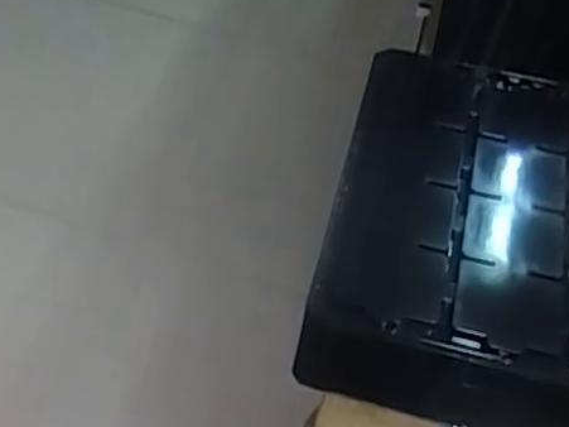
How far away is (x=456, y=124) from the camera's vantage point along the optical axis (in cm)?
80.8

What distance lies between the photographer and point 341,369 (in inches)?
28.41

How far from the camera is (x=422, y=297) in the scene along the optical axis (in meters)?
0.684

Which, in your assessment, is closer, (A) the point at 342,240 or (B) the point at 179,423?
(A) the point at 342,240

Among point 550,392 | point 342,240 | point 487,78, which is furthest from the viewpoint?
point 487,78

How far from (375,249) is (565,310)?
17.0 centimetres

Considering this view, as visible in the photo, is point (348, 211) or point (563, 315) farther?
point (348, 211)

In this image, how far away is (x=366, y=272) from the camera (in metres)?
0.698

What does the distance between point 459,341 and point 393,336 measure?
5.6 centimetres

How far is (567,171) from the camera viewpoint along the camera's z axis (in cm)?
77.1

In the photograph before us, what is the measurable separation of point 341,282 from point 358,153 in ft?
0.544

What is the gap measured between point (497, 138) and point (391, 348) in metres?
0.253

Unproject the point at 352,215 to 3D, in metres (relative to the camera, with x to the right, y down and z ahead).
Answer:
(0.064, 0.002, 0.749)

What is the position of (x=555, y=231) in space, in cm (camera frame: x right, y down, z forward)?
(24.8, 1.7, 73.2)

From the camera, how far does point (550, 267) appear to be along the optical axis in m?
0.709

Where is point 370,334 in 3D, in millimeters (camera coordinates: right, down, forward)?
(73, 102, 671)

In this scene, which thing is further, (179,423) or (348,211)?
(179,423)

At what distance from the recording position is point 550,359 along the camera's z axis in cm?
66.1

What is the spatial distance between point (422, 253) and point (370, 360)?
4.27 inches

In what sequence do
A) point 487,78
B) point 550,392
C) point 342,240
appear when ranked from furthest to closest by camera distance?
point 487,78 → point 342,240 → point 550,392

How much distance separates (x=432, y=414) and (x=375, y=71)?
370 millimetres

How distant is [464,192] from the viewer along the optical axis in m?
0.763

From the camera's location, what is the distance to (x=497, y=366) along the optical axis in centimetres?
66.1
